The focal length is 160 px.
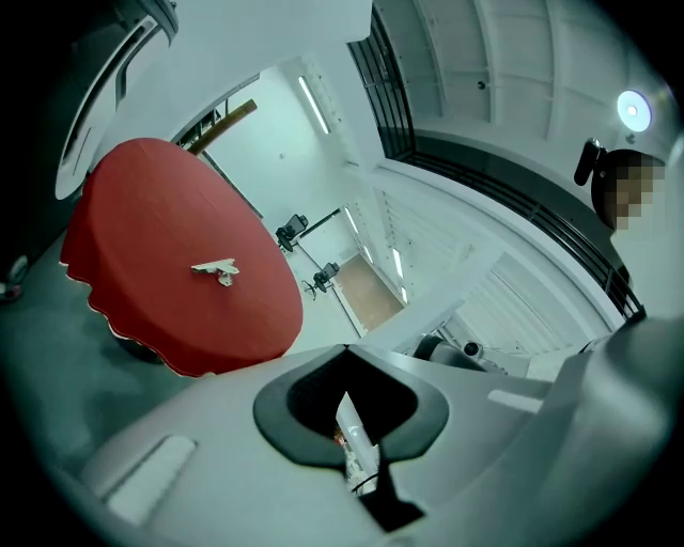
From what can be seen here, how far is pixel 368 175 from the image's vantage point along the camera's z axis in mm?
2685

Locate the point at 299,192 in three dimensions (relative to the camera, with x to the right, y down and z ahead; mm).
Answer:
(-995, -1799, 3402)

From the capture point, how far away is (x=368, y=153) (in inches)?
93.23

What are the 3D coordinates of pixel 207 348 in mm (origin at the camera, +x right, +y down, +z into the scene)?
(-239, 137, 219)

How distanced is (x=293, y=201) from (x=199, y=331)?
12.466ft

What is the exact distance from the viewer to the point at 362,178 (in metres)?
2.920

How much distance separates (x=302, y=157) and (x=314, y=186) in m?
0.696

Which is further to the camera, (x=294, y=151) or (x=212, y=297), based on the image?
(x=294, y=151)

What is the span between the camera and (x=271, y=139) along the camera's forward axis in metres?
2.436

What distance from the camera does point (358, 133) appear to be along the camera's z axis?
6.837 feet

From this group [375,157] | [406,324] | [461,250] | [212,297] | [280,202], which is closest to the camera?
[212,297]

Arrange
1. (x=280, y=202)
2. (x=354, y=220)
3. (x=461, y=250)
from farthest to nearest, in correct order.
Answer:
1. (x=354, y=220)
2. (x=280, y=202)
3. (x=461, y=250)

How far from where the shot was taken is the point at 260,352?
33.4cm

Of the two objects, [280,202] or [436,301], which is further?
[280,202]

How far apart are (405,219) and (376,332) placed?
2.531 m

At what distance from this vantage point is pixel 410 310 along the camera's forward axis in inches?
45.18

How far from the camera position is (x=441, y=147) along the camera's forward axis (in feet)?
8.419

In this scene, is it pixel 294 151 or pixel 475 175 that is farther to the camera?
pixel 294 151

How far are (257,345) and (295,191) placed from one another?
3.712m

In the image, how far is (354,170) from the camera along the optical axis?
10.145 feet

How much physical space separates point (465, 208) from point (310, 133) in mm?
3117

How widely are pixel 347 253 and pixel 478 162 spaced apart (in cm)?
421.6

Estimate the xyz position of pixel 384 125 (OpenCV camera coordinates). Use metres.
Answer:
(0.730, -2.623, 2.260)
